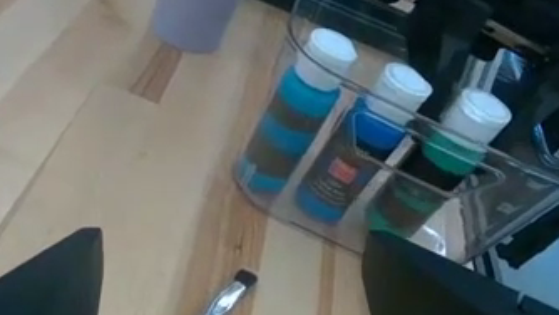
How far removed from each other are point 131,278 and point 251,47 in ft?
0.87

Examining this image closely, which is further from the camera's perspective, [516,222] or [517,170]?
[516,222]

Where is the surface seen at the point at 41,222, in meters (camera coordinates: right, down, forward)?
(-0.121, 0.033, 0.260)

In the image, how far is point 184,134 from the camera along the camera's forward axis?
35.3 centimetres

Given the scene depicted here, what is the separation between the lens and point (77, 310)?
0.274ft

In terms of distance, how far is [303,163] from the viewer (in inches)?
12.57

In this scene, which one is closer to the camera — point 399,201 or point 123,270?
point 123,270

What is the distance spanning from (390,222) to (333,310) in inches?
2.41

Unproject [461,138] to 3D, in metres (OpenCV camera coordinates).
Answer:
(0.088, -0.010, 0.286)

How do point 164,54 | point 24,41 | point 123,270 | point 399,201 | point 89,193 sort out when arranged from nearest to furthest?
point 123,270, point 89,193, point 399,201, point 24,41, point 164,54

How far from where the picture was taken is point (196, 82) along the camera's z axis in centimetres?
40.0

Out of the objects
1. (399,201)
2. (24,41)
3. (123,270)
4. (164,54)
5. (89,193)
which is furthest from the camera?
(164,54)

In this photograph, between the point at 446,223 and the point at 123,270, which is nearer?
the point at 123,270

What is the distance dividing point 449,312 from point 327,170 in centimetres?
23.6

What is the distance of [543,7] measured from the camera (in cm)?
30.9

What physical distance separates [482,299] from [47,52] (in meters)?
0.34

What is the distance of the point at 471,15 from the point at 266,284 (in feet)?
0.59

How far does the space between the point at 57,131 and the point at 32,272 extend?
0.25 m

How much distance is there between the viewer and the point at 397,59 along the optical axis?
0.56m

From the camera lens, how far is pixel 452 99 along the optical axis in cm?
31.2

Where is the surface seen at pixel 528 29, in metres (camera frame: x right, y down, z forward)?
(0.130, -0.068, 0.314)

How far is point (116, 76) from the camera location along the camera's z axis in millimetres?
366

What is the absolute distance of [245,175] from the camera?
334 mm
